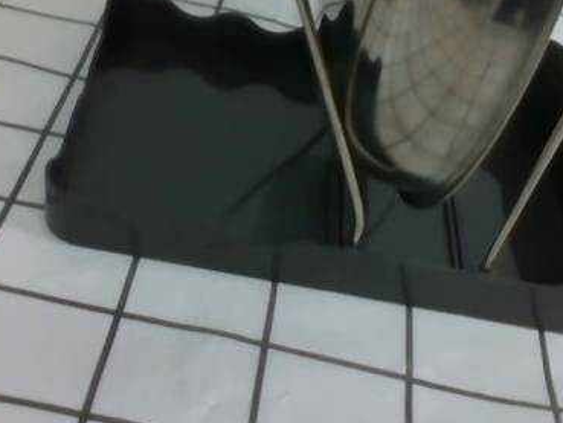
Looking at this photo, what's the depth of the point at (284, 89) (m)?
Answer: 0.425 m or so.
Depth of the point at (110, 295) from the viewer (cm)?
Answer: It's roughly 31.6 cm from the lens.
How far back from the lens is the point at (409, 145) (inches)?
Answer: It's roughly 10.3 in from the lens.
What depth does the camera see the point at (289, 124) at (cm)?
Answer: I'd say 40.7 cm.
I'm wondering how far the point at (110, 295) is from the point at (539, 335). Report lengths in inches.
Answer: Looks like 6.2 in.
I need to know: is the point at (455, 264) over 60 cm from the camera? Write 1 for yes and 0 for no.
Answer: 0
